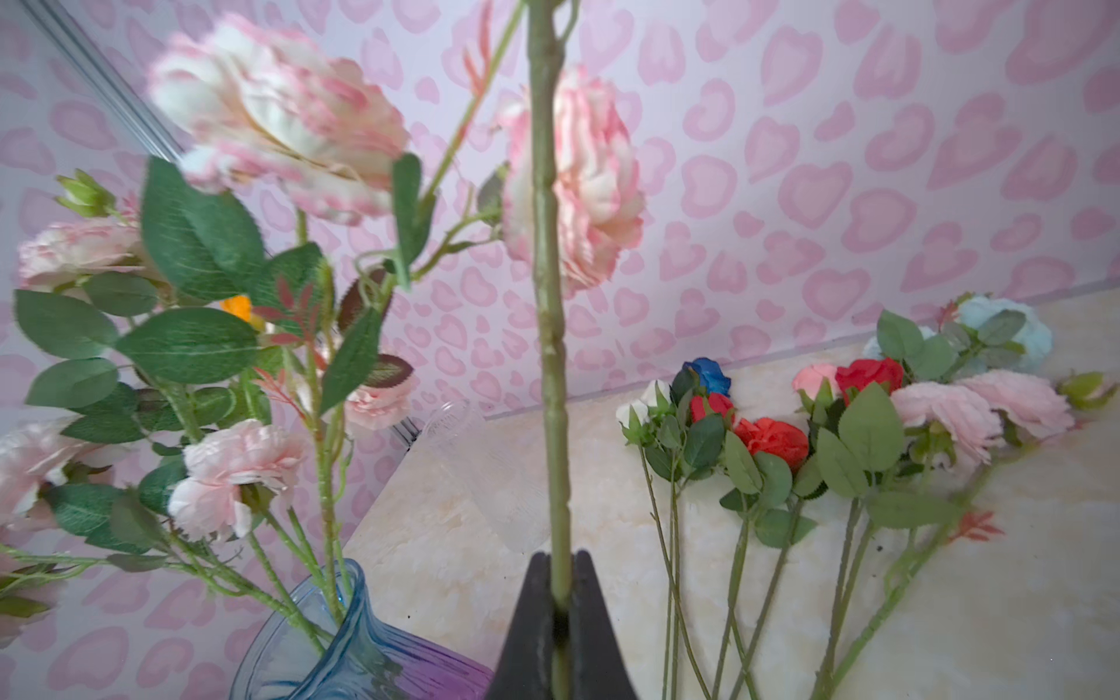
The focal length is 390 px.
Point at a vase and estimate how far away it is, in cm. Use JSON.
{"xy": [375, 664], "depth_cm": 28.3}
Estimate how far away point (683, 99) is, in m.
0.449
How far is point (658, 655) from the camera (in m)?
0.353
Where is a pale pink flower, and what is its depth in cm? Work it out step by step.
Pixel: (282, 110)
Opposite edges: (261, 175), (296, 32)
Size in pixels = sqrt((296 - 261)^2 + (175 - 32)^2) = 147 px
Real size ≈ 4.3 cm
Depth = focal length * real size / size in pixels = 390 * 4.3 / 147 = 11.4 cm
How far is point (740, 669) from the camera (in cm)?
31.6
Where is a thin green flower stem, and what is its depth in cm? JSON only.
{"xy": [744, 531], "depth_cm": 39.2}
